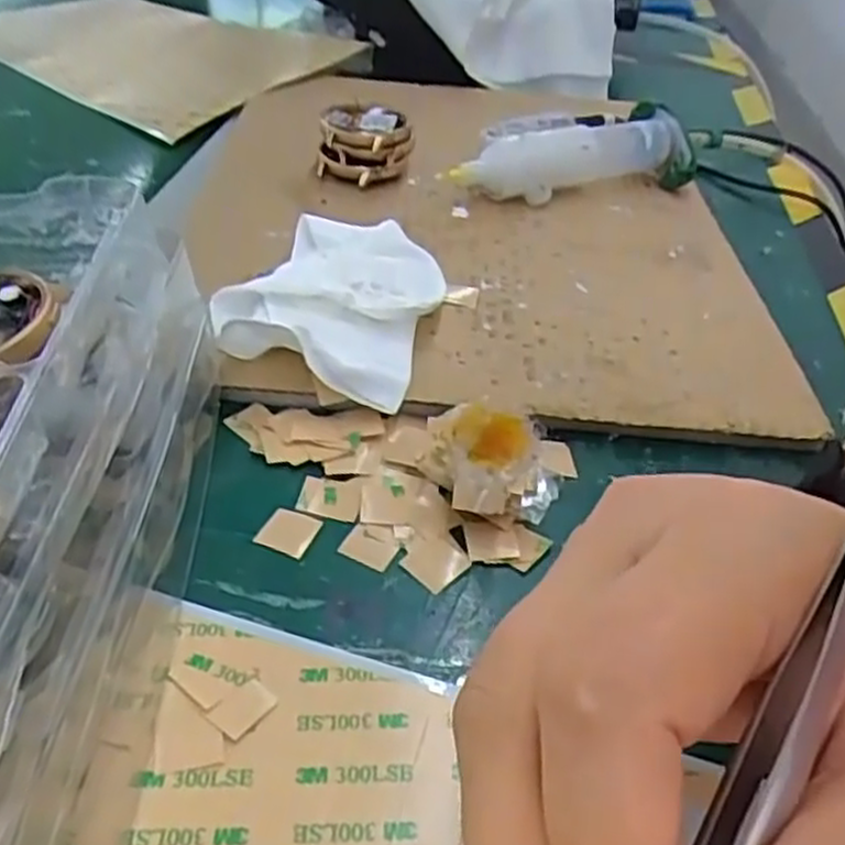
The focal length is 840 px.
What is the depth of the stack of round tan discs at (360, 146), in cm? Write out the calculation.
Edges: (319, 146), (413, 146)
Real span ≈ 4.7 cm
Span in the image = 413 − 319 = 94 px
Distance = focal length × real span ÷ span in the image = 840 × 4.7 ÷ 94 = 42.0 cm
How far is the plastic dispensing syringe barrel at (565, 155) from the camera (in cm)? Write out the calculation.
Edges: (438, 176), (689, 145)
Real span ≈ 12.9 cm
Span in the image = √((689 − 438)² + (176 − 145)²) = 253 px
Distance = focal length × real span ÷ span in the image = 840 × 12.9 ÷ 253 = 42.8 cm
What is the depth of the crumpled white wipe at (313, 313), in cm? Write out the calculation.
Edges: (209, 301), (411, 376)
Real span ≈ 8.2 cm
Span in the image = √((411 − 209)² + (376 − 301)²) = 215 px
Distance = focal length × real span ÷ span in the image = 840 × 8.2 ÷ 215 = 32.0 cm
